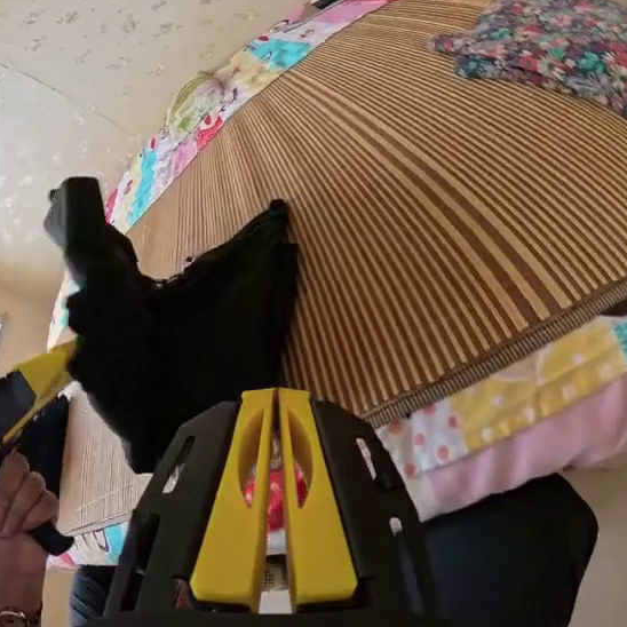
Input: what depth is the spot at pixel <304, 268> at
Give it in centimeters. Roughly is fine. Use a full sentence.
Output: From where the picture was taken, the spot at pixel <304, 268> is about 37 centimeters away.
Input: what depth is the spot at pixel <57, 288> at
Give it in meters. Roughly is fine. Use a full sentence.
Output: Measured from the camera, the spot at pixel <57, 288> is 1.89 meters away.
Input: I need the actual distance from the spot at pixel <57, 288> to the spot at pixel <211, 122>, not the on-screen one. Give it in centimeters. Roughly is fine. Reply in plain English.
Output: Straight-line distance, the spot at pixel <57, 288> to the spot at pixel <211, 122>: 181 centimeters.
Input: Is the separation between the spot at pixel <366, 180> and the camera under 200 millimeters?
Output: no
